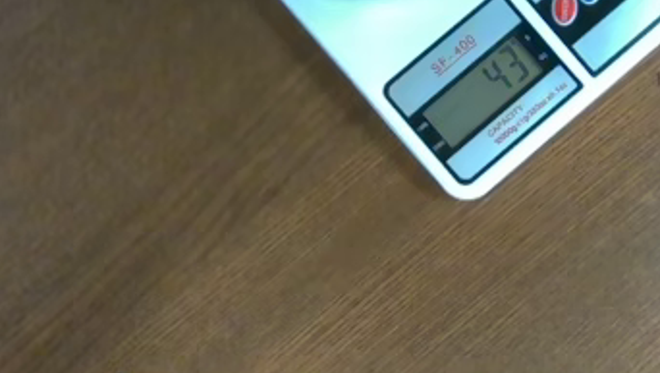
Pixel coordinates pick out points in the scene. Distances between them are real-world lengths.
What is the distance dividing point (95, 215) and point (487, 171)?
0.184 meters

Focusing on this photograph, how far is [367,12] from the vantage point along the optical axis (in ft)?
0.903

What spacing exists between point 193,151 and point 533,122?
0.516 feet

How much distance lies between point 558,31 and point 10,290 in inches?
10.89

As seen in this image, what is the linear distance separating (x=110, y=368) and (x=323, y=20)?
0.183 m

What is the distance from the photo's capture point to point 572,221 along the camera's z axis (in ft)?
0.867

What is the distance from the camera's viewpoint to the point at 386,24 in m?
0.273

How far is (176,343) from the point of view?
11.69 inches

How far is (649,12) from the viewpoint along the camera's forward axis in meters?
0.254

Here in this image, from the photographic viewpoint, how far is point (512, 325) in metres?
0.263

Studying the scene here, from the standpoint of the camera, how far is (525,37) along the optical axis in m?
0.262

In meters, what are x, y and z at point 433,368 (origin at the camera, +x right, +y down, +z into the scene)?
(0.045, 0.079, 0.269)

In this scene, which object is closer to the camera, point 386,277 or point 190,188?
point 386,277

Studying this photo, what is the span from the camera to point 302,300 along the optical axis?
0.287m

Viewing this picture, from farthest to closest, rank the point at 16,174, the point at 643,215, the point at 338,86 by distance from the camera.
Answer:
the point at 16,174, the point at 338,86, the point at 643,215

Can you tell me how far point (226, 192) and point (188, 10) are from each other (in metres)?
0.092

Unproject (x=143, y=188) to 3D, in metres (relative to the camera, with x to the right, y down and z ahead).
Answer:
(-0.085, 0.001, 0.313)

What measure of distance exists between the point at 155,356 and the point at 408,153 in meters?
0.146

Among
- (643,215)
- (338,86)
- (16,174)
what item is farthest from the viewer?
(16,174)

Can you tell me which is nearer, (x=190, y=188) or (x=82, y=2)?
(x=190, y=188)

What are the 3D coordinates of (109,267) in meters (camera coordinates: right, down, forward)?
(-0.100, 0.038, 0.310)

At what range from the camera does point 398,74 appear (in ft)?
0.887

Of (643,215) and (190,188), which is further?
(190,188)
